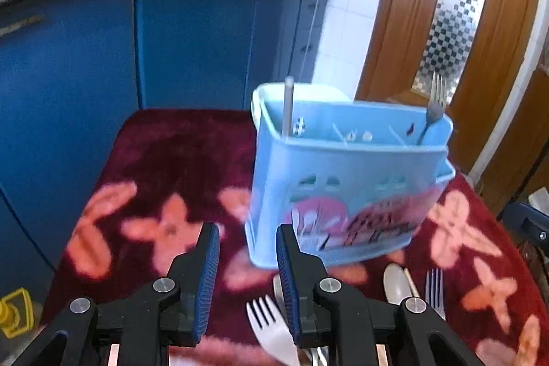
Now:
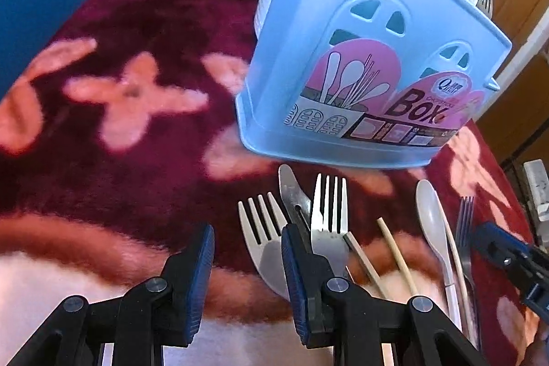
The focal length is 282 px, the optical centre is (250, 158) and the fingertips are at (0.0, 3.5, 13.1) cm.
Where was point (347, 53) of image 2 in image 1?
[302, 208]
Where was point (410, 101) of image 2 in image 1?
[362, 219]
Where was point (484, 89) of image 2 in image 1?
[433, 186]
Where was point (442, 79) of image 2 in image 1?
[381, 203]
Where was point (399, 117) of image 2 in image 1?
[359, 229]
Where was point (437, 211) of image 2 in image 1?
[405, 286]
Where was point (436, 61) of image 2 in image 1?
[374, 192]
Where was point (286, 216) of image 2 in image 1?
[279, 309]
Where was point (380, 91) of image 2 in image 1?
[335, 220]
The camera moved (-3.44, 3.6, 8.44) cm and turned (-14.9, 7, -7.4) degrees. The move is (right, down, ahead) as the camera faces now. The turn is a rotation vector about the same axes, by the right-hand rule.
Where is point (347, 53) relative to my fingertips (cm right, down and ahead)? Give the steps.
Same point in image 1: (302, 208)
Lens distortion: too large to triangulate
Estimated depth ≈ 12.2 cm
Right of the camera ≈ 4.6 cm
Down from the camera ≈ -5.0 cm
From the fingertips = (right, down, depth) − fingertips = (4.6, -5.0, 12.2) − (0.0, 3.5, 13.1) = (4.6, -8.5, -0.9) cm
Would the fingertips close on that exact spot? no
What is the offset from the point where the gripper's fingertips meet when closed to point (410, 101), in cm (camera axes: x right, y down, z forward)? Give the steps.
Same point in image 1: (362, 219)
Lens distortion: too large to triangulate
Estimated depth ≈ 14.7 cm
Right of the camera ≈ 9.6 cm
Down from the camera ≈ -3.4 cm
From the fingertips = (right, down, depth) − fingertips = (9.6, -3.4, 14.7) − (0.0, 3.5, 13.1) = (9.6, -6.9, 1.6) cm
Would the fingertips close on that exact spot? no
